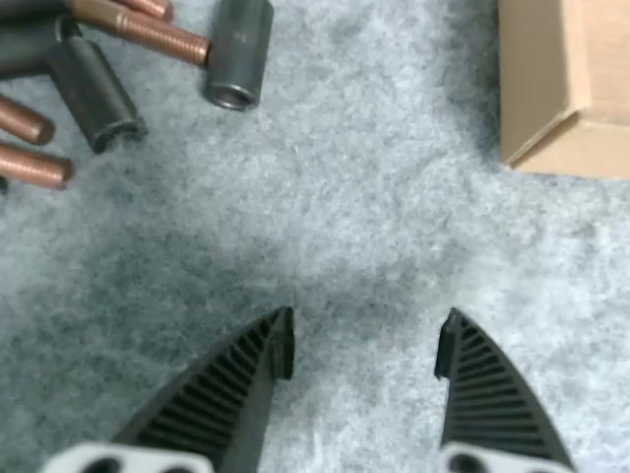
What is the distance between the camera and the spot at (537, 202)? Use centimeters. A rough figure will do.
It's 14cm away.

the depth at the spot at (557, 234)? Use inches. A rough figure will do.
Depth: 6in.

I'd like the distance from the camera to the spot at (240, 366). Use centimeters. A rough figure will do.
Looks like 10cm.

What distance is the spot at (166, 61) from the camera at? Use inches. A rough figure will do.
Somewhere near 6in.

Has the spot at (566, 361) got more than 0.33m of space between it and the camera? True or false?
False

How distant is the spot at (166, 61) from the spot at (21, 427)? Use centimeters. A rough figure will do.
The distance is about 12cm.

